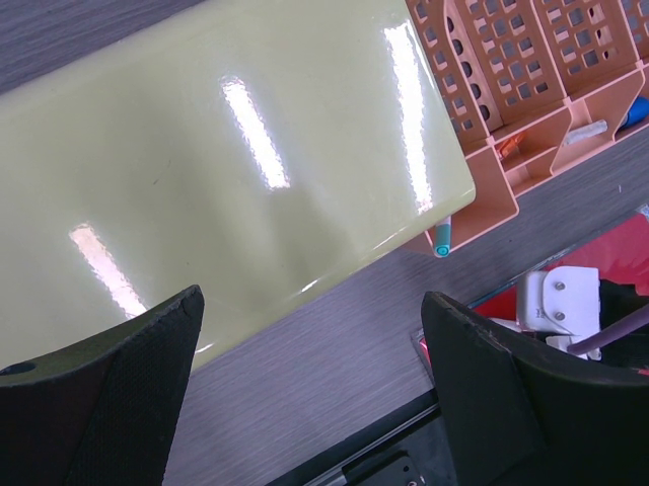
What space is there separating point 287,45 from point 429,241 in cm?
19.2

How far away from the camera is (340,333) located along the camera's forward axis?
39.8 centimetres

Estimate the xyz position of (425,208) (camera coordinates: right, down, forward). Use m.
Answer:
(0.053, -0.020, 0.213)

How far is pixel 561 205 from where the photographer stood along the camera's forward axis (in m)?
0.438

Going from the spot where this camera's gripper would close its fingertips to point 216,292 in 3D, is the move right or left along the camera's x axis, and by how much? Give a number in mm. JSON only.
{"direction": "left", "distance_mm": 48}

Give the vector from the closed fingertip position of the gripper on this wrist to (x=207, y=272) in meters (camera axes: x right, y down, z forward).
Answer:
(-0.052, -0.005, 0.038)

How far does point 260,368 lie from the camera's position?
0.384 m

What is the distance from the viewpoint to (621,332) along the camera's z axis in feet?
0.815

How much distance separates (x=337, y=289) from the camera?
1.293ft

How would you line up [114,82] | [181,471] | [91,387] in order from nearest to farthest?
[91,387] → [114,82] → [181,471]

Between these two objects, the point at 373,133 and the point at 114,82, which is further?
the point at 373,133

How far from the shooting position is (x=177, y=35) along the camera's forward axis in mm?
169

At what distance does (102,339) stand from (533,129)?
40.2cm

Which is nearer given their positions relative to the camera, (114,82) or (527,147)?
(114,82)

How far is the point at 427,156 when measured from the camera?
207 millimetres

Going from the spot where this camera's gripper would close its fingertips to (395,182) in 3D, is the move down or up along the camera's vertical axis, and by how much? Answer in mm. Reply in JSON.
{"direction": "up", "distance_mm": 50}

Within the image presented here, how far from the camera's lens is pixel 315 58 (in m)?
0.184

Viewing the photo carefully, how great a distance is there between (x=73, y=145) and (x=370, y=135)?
5.22 inches

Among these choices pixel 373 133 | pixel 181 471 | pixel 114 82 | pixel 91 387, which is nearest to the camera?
pixel 91 387

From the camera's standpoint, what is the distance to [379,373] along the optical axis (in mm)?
409

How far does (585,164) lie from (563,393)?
1.526 feet

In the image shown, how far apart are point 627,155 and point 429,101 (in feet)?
1.264

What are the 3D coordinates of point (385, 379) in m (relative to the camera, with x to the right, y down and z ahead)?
(0.062, 0.139, 0.411)

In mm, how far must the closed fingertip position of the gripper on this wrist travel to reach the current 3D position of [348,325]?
258

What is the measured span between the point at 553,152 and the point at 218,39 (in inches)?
12.81

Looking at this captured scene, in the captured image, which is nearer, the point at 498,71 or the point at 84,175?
the point at 84,175

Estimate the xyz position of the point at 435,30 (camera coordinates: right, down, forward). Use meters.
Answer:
(0.090, -0.175, 0.321)
